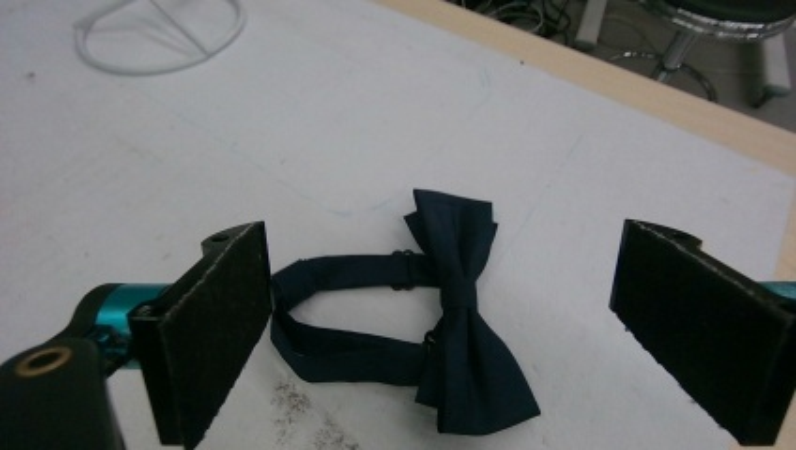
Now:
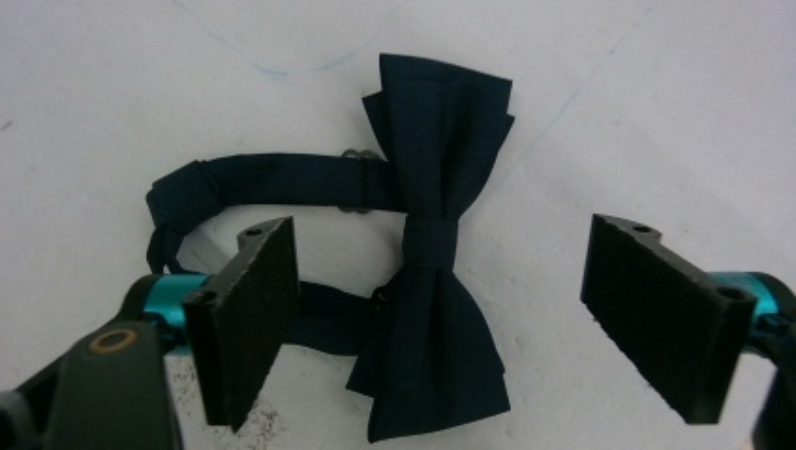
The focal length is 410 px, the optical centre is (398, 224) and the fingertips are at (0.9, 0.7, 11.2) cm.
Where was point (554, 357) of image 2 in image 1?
[564, 376]
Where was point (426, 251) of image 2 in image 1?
[458, 297]
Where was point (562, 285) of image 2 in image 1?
[556, 326]
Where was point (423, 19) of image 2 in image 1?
[431, 178]
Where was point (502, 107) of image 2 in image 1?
[489, 217]
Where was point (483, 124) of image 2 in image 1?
[480, 225]
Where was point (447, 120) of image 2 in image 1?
[457, 224]
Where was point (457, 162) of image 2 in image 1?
[468, 245]
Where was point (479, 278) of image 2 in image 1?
[497, 325]
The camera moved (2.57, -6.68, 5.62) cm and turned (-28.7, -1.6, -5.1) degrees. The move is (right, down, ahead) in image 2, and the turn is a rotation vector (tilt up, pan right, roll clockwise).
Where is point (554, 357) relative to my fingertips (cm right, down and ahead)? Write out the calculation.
In image 1: (564, 376)
Lens distortion: small
Without the rotation = (564, 376) rotated by (28.7, 1.6, 5.1) degrees = (563, 178)
Parallax in y = 178 - 357 = -179 px
Pixels from centre = 178 - 224 = -46 px
Depth = (focal length × move down - pixels from centre × move ahead) / parallax = (410 × (-6.68) - (-46) × 5.62) / (-179) = (-2738.8 - (-258.52)) / (-179) = -2480.28 / (-179) = 13.9 cm
Right of the camera = (x - centre x) × depth / focal length = (554 - 398) × 13.9 / 410 = 5.3 cm
Down from the camera = (y - centre y) × depth / focal length = (357 - 224) × 13.9 / 410 = 4.5 cm
From the fingertips = (right, down, depth) - fingertips = (5.3, 4.5, 13.9) - (0.9, 0.7, 11.2) = (4.4, 3.8, 2.7) cm
Between the fingers? no
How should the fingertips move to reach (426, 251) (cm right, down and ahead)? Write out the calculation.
In image 1: (458, 297)
Lens distortion: small
Without the rotation = (458, 297) rotated by (28.7, 1.6, 5.1) degrees = (475, 92)
Parallax in y = 92 - 251 = -159 px
Pixels from centre = 92 - 224 = -132 px
Depth = (focal length × move down - pixels from centre × move ahead) / parallax = (410 × (-6.68) - (-132) × 5.62) / (-159) = (-2738.8 - (-741.84)) / (-159) = -1996.96 / (-159) = 12.6 cm
Right of the camera = (x - centre x) × depth / focal length = (426 - 398) × 12.6 / 410 = 0.9 cm
Down from the camera = (y - centre y) × depth / focal length = (251 - 224) × 12.6 / 410 = 0.8 cm
From the fingertips = (right, down, depth) - fingertips = (0.9, 0.8, 12.6) - (0.9, 0.7, 11.2) = (0.0, 0.1, 1.4) cm
Between the fingers? maybe
